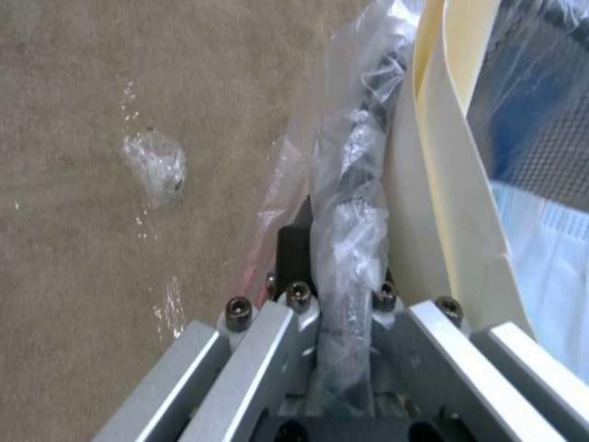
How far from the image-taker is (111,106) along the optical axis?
0.514m

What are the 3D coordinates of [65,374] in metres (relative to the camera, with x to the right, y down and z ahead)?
(-0.292, 0.149, 0.382)

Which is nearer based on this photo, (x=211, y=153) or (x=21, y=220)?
(x=21, y=220)

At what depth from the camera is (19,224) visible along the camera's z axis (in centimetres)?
40.7

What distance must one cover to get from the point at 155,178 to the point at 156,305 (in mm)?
145

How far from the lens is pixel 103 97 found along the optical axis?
512 mm

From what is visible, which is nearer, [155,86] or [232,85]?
[155,86]

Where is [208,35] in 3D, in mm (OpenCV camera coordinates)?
(-187, -305, 658)

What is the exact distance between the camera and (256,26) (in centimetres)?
73.3

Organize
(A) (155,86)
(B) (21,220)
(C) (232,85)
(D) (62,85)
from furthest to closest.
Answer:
(C) (232,85) → (A) (155,86) → (D) (62,85) → (B) (21,220)

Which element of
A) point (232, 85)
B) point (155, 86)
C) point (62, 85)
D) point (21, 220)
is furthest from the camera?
point (232, 85)

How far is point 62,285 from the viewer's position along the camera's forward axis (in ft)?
1.328

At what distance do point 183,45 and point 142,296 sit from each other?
399 millimetres

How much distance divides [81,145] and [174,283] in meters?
0.220

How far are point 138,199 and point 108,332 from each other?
0.157 metres

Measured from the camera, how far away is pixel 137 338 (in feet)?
1.407

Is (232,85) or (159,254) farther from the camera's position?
(232,85)

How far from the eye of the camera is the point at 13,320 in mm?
374

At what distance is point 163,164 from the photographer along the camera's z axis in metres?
0.467

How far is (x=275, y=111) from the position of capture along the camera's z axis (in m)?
0.669

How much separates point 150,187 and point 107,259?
100 millimetres

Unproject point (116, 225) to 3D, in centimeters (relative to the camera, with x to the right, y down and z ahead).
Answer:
(-27.0, 0.6, 45.6)

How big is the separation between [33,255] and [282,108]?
0.484 meters
